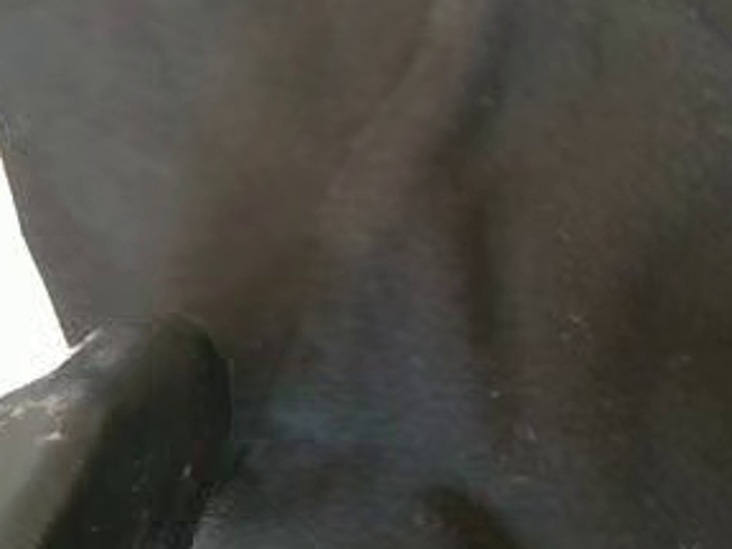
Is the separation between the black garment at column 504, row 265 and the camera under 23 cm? yes
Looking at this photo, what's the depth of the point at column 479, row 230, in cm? 10.1 cm
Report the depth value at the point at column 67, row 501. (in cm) 6.9 cm
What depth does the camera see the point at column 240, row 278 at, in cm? 10.7 cm
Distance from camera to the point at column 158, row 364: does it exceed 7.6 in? no
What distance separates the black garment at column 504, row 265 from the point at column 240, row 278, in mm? 27 mm
